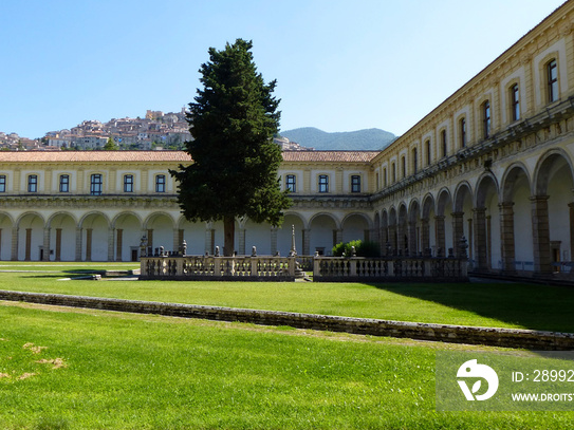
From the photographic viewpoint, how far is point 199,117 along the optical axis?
31.2 m

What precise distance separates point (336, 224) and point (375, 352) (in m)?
50.4

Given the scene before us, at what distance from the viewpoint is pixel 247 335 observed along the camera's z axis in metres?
9.58

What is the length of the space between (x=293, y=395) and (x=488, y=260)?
100ft

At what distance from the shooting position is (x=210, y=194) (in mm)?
29839

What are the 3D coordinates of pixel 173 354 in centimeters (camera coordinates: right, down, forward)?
(-165, 203, 803)

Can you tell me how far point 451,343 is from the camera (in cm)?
951

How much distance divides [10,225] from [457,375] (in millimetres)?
60529

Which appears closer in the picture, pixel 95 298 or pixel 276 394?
pixel 276 394

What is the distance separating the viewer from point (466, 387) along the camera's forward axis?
6.34 metres

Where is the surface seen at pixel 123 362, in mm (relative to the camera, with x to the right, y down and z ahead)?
(-2252, 2029, 7539)

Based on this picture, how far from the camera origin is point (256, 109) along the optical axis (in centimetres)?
3147

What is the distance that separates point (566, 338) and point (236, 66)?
26574 mm

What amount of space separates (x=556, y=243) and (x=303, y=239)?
31398 mm

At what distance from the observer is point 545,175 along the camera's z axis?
24.2m

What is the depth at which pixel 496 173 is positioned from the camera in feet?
92.6

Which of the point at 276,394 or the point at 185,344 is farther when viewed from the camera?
the point at 185,344

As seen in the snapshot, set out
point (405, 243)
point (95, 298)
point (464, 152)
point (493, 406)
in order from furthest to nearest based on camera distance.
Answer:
point (405, 243) → point (464, 152) → point (95, 298) → point (493, 406)

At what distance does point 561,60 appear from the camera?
73.9 feet

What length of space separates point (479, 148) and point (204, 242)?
114 ft

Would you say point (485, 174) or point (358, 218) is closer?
point (485, 174)

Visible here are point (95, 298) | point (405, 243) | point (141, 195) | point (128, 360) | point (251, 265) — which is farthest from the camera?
point (141, 195)

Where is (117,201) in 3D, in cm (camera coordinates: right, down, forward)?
(-1759, -143, 5645)
